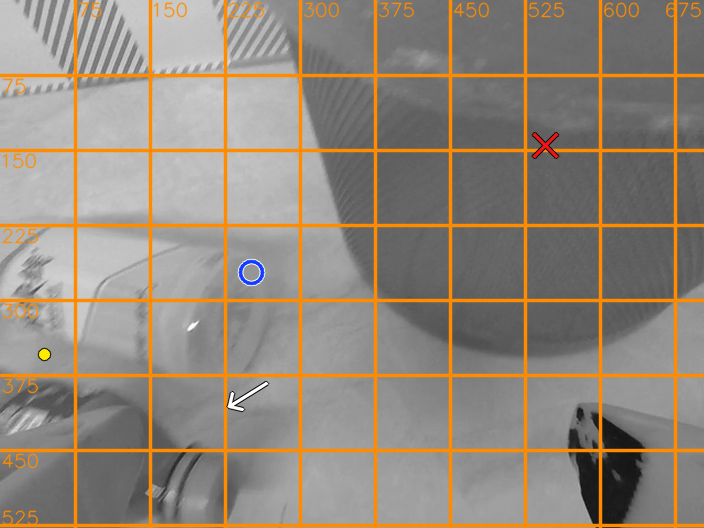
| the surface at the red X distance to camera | 9.8 centimetres |
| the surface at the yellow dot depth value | 25.6 centimetres |
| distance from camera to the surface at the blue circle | 22.2 centimetres |
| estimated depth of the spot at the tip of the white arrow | 22.8 centimetres |
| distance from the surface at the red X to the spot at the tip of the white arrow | 19.7 centimetres |
